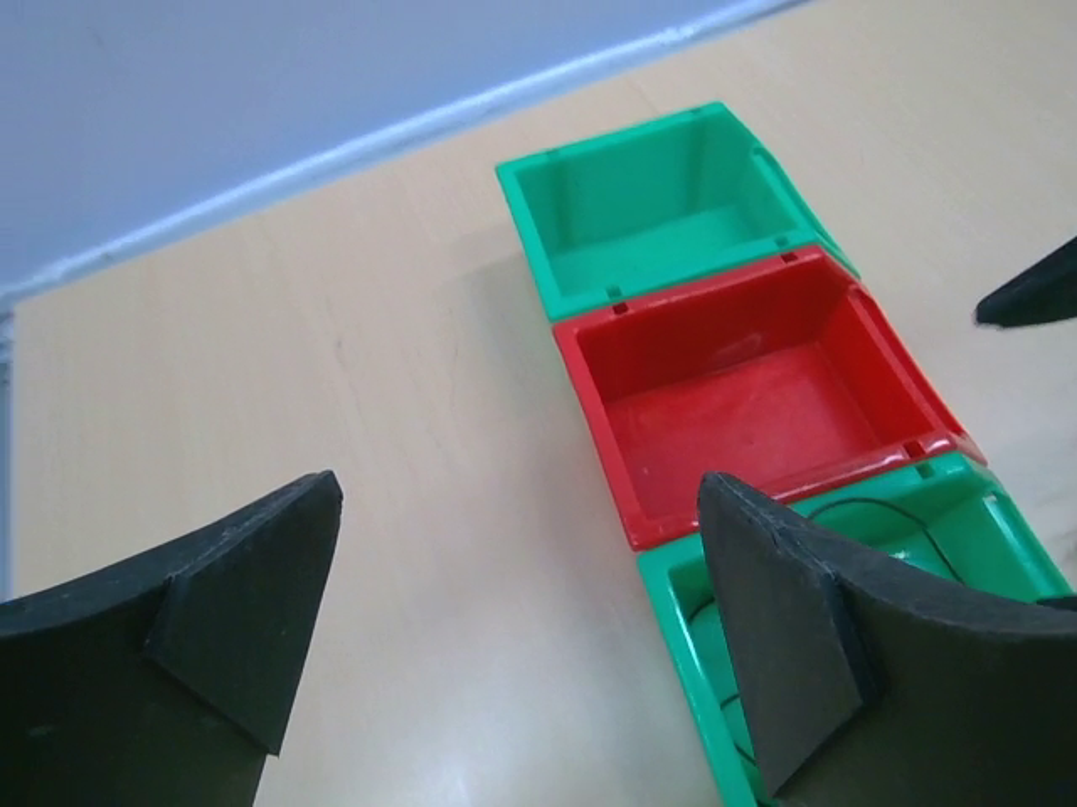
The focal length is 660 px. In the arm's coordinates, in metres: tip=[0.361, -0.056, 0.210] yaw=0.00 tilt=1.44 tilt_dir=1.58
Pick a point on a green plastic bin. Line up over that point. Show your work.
Green plastic bin: at (663, 202)
Spot straight below the gripper: (583, 661)
Gap right in the image ~ 0.067 m
Gap up in the image ~ 0.277 m
Image right, in the arm's axes = (cos(yaw), sin(yaw)) = (cos(0.00), sin(0.00)) = (1.000, 0.000)
Image up, in the arm's axes = (-sin(yaw), cos(yaw)) = (0.000, 1.000)
Move = gap right * image right + gap up * image up = 0.067 * (1.000, 0.000) + 0.277 * (0.000, 1.000) = (0.067, 0.277) m
Target = tip + move = (0.361, -0.056) + (0.067, 0.277) = (0.428, 0.221) m
Distance to move = sqrt(0.067**2 + 0.277**2) = 0.285 m
Lined up before the move (within 0.02 m)? 0.285 >= 0.02, so no
